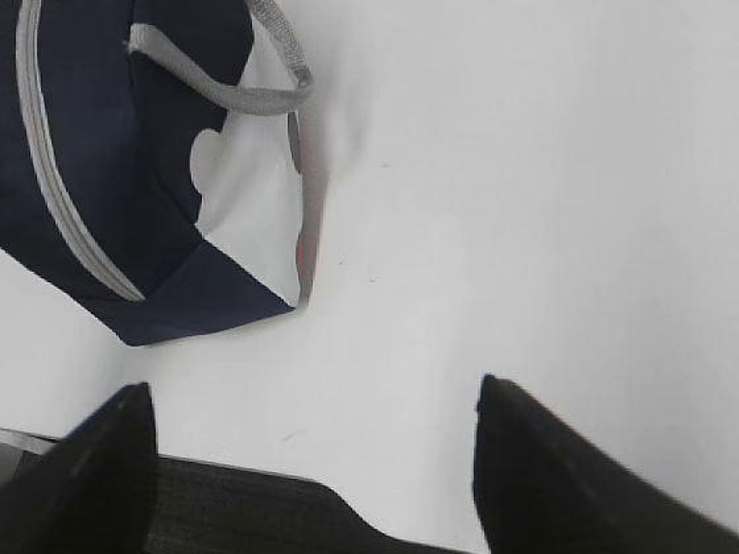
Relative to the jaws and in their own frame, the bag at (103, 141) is 10 cm left, 1 cm up and 23 cm forward.
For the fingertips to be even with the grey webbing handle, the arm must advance 29 cm.
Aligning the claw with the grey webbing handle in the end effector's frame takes 2 cm left and 2 cm up.
